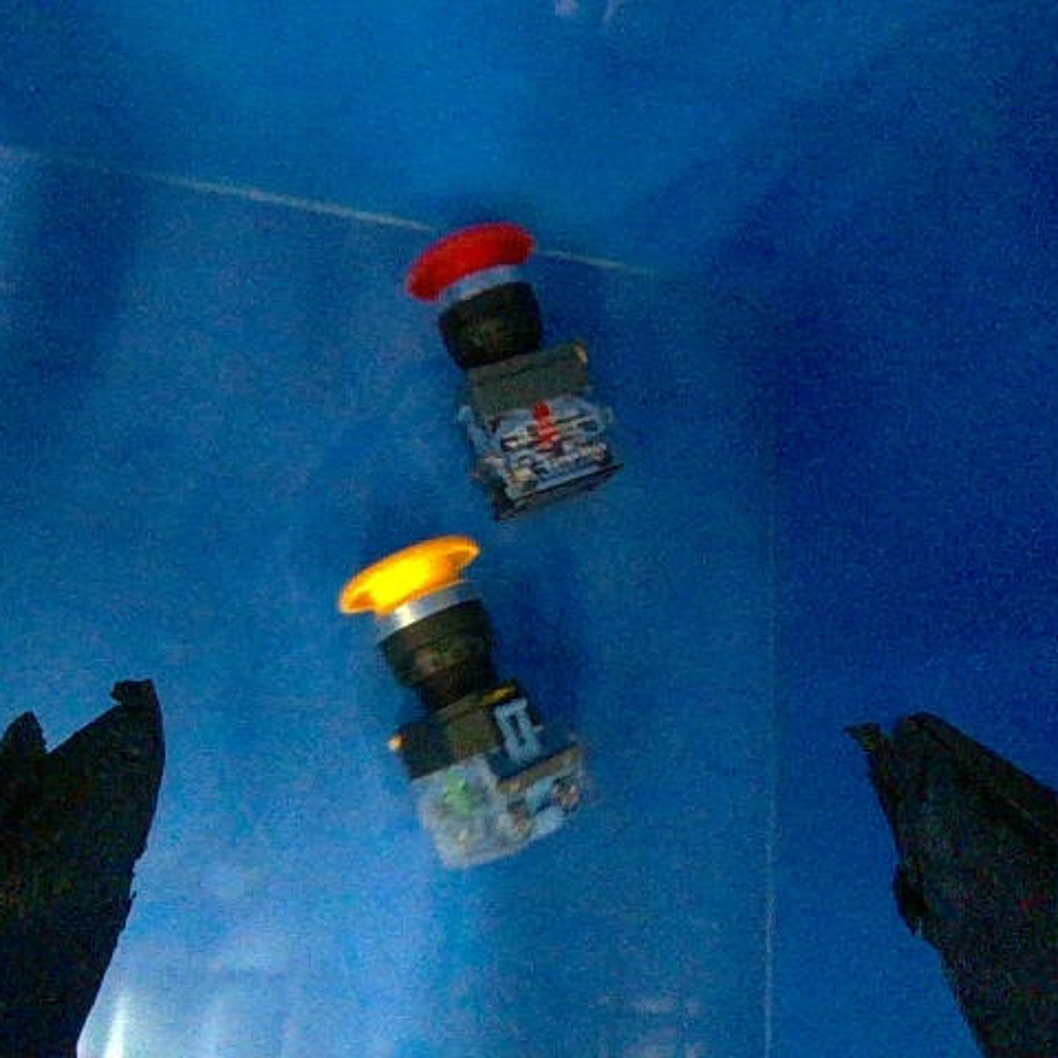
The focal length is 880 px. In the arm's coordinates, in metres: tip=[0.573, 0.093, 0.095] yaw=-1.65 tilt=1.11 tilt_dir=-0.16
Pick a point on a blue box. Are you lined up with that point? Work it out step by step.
Blue box: pixel (9, 397)
Where the gripper would land if lowered straight down: (387, 936)
Gap right in the picture ~ -0.113 m
Gap up in the picture ~ 0.125 m
Picture right, in the arm's axes = (cos(yaw), sin(yaw)) = (cos(-1.65), sin(-1.65)) = (-0.079, -0.997)
Picture up, in the arm's axes = (-sin(yaw), cos(yaw)) = (0.997, -0.079)
Move = gap right * picture right + gap up * picture up = -0.113 * (-0.079, -0.997) + 0.125 * (0.997, -0.079) = (0.134, 0.103) m
Target = tip + move = (0.573, 0.093) + (0.134, 0.103) = (0.707, 0.196) m
Distance to move = sqrt(0.134**2 + 0.103**2) = 0.169 m
Lined up (within 0.02 m)? 0.169 >= 0.02, so no
